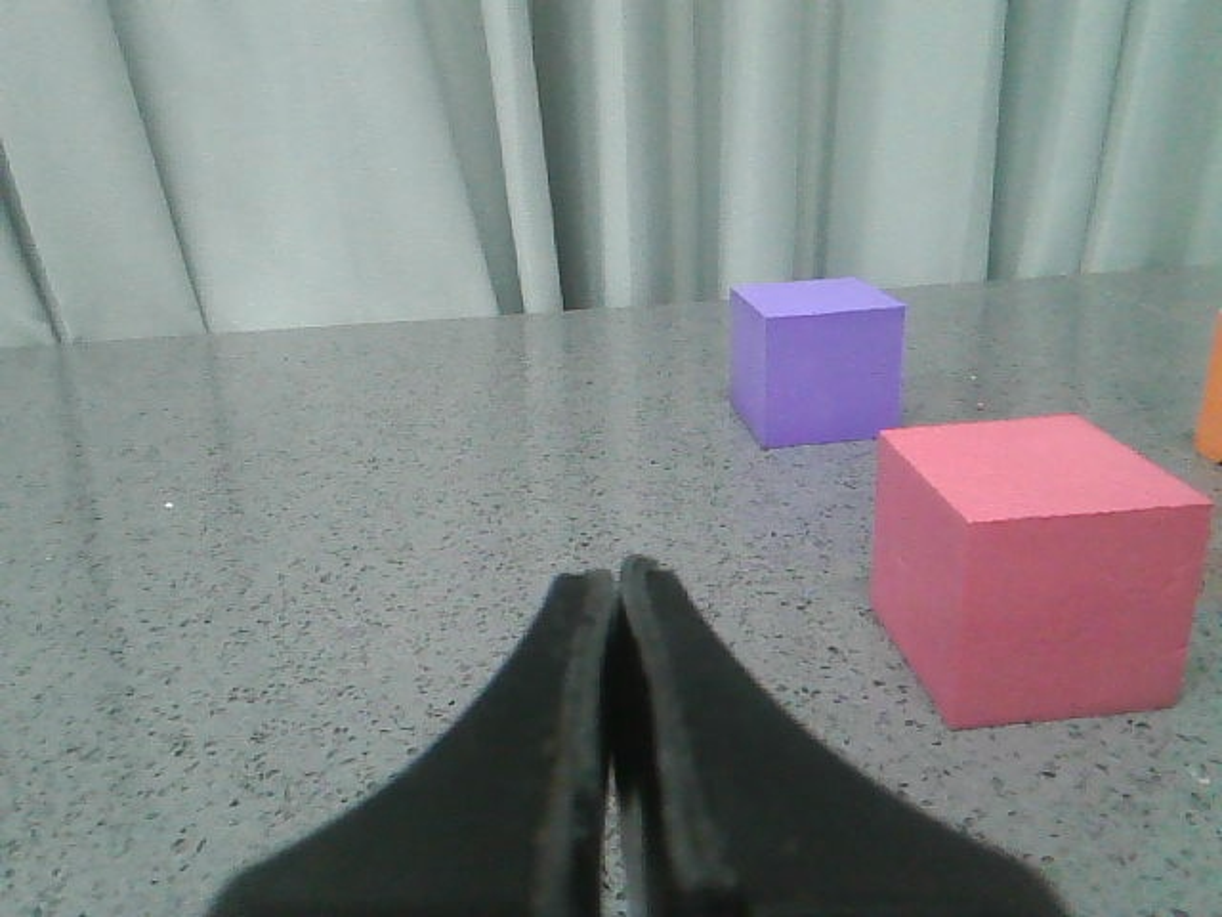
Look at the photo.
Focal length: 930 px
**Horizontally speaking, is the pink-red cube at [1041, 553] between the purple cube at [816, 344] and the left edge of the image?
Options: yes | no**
no

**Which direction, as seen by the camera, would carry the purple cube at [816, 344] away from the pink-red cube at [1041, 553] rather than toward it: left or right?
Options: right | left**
left

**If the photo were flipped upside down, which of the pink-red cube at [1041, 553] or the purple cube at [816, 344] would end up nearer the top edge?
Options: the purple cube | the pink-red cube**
the pink-red cube

